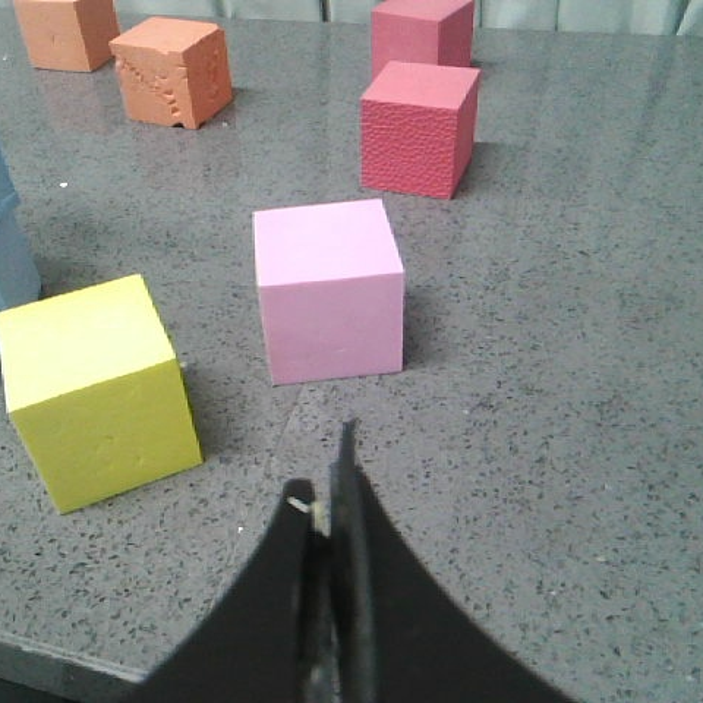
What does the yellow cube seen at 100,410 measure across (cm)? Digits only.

6.0

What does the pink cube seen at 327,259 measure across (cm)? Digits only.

6.1

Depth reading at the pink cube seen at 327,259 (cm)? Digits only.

31.0

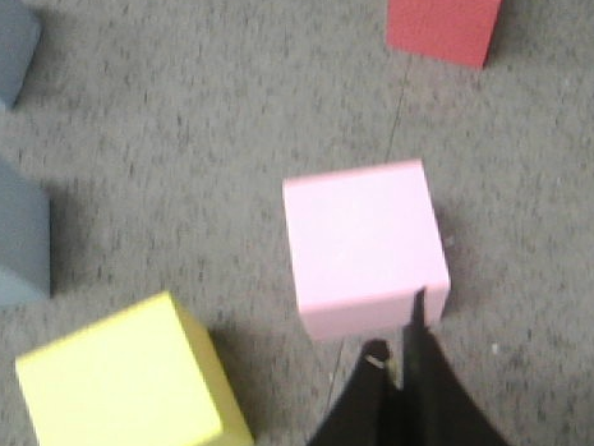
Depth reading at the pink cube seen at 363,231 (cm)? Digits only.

26.3

